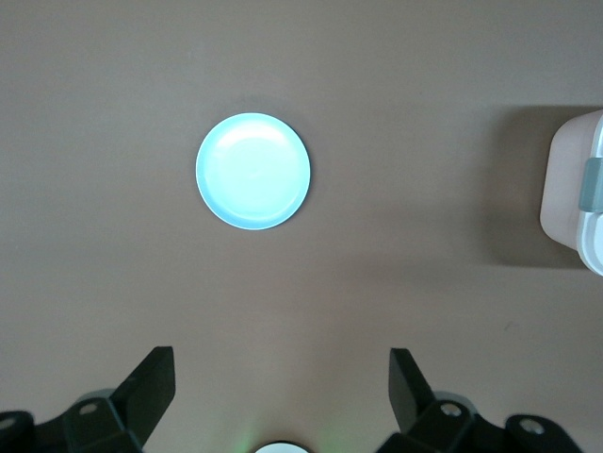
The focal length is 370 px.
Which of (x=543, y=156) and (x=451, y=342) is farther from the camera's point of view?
(x=451, y=342)

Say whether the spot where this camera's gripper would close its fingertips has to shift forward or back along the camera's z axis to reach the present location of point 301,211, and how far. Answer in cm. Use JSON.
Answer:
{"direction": "forward", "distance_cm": 44.8}

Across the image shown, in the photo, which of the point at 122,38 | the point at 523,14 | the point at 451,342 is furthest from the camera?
the point at 451,342

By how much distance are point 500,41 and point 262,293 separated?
54.9 centimetres

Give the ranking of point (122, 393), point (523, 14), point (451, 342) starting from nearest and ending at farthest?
point (122, 393) → point (523, 14) → point (451, 342)

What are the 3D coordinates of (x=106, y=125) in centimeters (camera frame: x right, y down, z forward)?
(-32.8, -17.5, 60.2)

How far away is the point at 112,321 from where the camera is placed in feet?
2.20

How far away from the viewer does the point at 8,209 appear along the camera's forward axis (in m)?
0.64

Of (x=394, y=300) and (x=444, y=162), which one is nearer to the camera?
(x=444, y=162)

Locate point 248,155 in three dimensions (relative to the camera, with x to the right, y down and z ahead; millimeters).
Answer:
(-91, -122, 592)

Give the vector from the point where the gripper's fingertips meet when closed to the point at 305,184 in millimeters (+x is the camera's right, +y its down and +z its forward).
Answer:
(12, -136, 423)

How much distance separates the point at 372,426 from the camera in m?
0.69

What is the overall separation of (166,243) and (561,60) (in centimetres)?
69.2

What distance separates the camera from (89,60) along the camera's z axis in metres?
0.58

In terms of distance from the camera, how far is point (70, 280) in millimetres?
660

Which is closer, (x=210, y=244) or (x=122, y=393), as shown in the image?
(x=122, y=393)

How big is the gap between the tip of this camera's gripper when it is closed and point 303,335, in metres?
0.51

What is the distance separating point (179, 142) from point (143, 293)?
27.8 centimetres

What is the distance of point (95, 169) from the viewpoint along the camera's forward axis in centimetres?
61.7

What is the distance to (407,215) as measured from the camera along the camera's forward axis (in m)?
0.60

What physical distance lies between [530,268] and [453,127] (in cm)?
27.1

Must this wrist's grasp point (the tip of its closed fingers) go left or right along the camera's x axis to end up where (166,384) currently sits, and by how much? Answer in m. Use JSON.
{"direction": "left", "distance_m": 0.044}

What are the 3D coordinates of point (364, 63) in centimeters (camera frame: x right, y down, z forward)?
(9.2, -25.7, 56.2)

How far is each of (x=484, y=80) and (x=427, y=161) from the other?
0.482ft

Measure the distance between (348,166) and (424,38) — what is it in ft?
0.73

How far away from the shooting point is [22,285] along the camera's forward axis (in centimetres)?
66.7

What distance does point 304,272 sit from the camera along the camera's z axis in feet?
2.07
